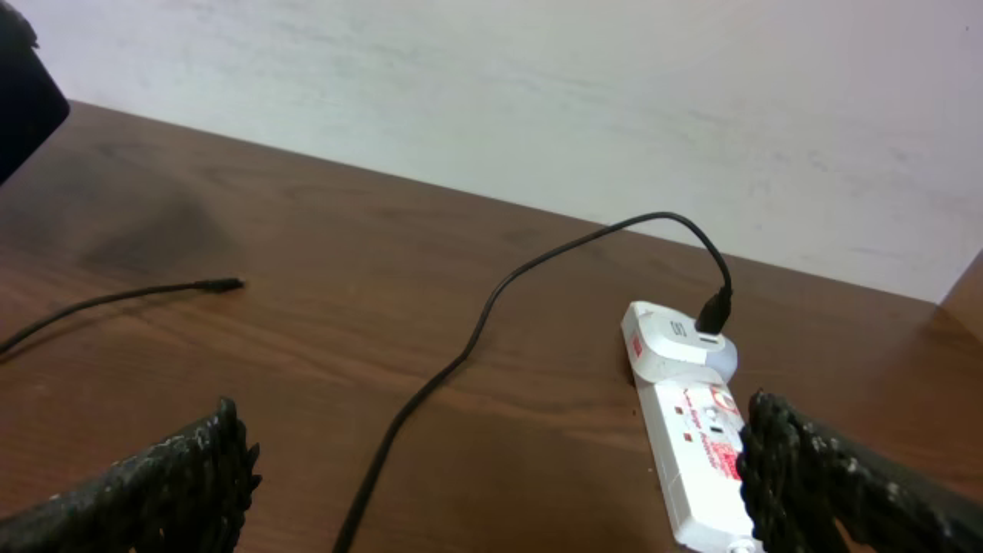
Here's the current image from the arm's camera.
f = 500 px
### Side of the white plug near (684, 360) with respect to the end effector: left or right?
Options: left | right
right

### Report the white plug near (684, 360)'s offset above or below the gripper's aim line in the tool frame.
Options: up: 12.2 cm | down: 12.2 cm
down: 12.2 cm

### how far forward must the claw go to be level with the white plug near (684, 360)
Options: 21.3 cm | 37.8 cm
21.3 cm

